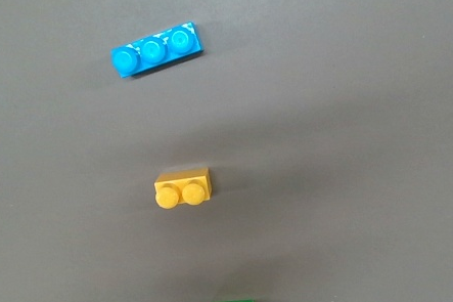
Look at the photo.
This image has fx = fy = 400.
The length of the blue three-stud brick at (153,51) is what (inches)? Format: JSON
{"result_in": 3.8}
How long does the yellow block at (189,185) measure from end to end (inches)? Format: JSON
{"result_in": 2.5}
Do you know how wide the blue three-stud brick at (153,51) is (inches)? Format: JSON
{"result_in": 1.2}
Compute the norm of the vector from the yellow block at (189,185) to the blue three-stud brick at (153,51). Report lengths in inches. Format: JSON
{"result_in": 6.0}
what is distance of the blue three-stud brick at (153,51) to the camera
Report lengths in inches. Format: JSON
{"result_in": 16.3}
